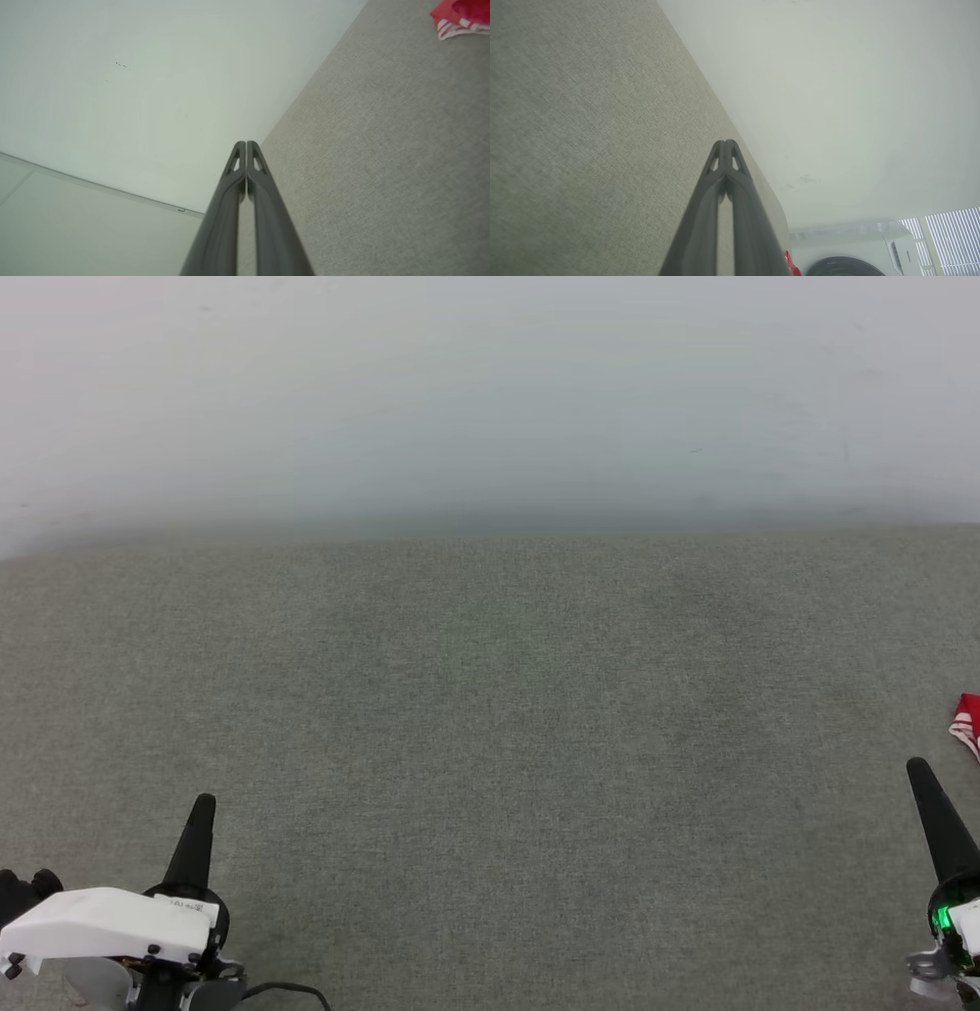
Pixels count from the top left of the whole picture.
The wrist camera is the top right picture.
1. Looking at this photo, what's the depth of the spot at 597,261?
Roughly 5.4 inches.
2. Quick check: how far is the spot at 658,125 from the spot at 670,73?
Roughly 4.0 inches in a straight line.
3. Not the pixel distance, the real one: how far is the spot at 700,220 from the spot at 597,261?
That's roughly 5.5 inches.
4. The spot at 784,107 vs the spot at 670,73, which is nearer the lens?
It looks like the spot at 670,73 is nearer.
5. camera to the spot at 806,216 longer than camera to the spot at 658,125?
Yes.
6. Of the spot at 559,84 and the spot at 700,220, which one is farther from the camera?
I think the spot at 559,84.
